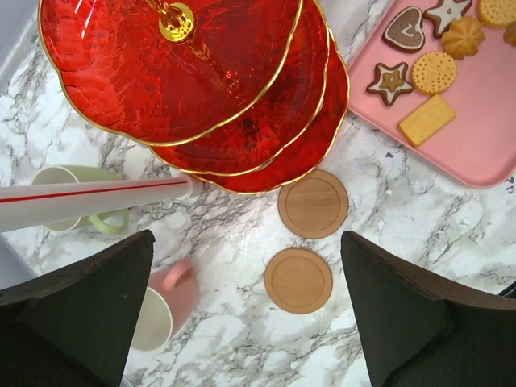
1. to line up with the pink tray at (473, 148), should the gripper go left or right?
Right
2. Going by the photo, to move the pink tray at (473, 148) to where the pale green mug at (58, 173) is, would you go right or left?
Left
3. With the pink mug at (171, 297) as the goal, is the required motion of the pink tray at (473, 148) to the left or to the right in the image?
Left
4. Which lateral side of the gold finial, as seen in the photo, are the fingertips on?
Right
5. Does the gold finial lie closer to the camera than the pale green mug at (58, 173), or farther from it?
Closer
